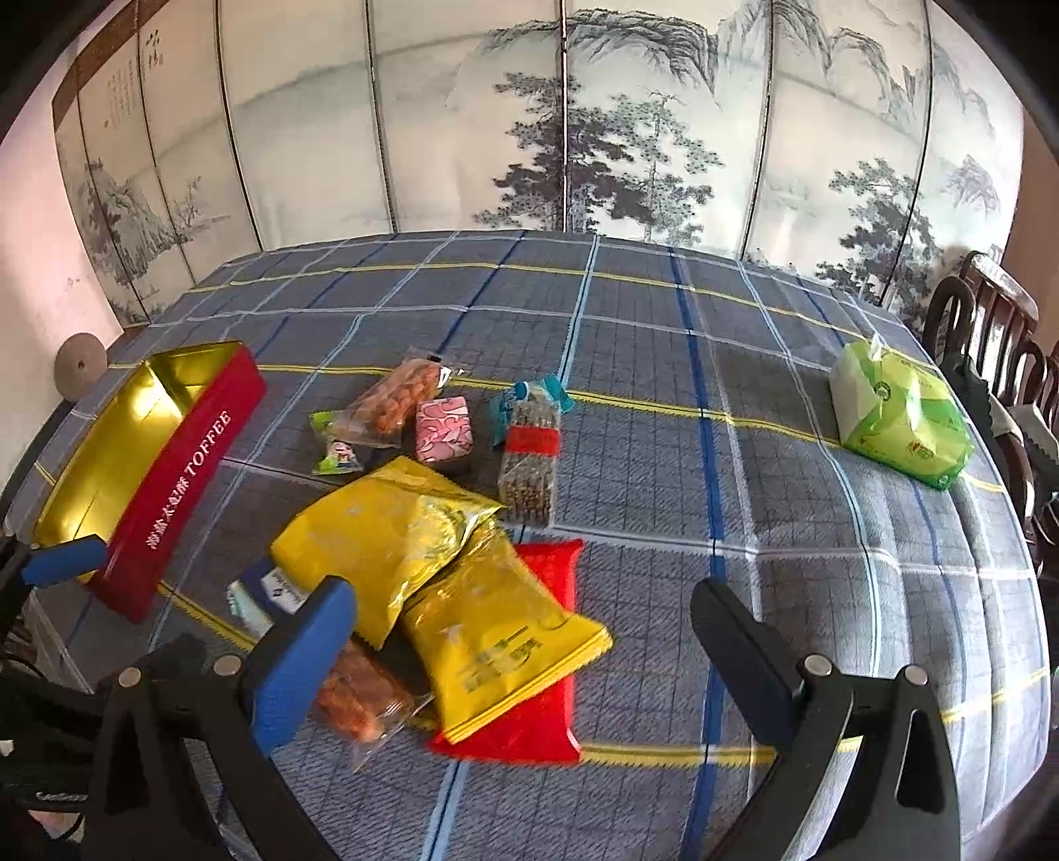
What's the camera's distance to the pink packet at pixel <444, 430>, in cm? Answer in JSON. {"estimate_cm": 22.9}
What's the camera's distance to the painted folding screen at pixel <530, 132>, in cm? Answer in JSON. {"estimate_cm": 72.4}
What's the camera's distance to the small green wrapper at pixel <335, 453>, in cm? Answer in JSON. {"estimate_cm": 22.8}
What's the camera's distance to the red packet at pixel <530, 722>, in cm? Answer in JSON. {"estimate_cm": 13.8}
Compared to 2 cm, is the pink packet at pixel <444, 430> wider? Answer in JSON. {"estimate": true}
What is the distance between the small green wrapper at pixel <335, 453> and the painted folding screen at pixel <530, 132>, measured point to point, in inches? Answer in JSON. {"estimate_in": 36.0}
